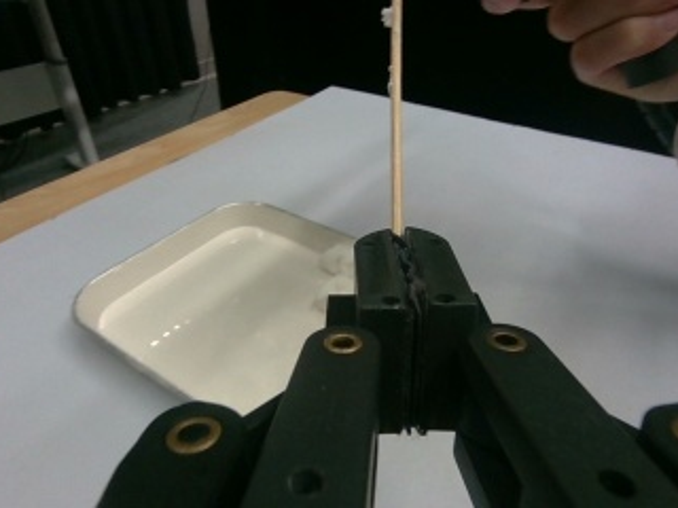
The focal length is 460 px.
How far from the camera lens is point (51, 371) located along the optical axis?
0.246 meters

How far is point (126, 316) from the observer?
0.909 feet

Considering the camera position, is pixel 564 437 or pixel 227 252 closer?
pixel 564 437

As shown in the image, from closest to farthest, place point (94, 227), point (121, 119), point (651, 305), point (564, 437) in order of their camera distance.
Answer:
point (564, 437), point (651, 305), point (94, 227), point (121, 119)

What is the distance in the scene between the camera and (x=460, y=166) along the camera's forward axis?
17.53 inches

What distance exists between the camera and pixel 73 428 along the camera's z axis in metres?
0.220

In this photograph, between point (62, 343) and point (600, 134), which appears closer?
point (62, 343)

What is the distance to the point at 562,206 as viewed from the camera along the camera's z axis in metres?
0.388

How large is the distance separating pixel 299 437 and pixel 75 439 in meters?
0.209

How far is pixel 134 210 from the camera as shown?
0.374m

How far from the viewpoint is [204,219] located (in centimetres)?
33.3

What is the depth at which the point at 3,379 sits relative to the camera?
0.796 feet

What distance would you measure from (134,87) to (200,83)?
39.8 centimetres

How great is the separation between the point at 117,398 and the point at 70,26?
2180mm

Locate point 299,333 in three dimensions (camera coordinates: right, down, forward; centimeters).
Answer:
(-2.2, 4.6, 26.7)

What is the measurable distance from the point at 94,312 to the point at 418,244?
23.6 cm

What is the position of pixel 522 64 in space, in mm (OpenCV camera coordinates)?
(332, -343, 819)

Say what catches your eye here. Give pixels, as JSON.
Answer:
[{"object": "skewer", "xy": [395, 117]}]
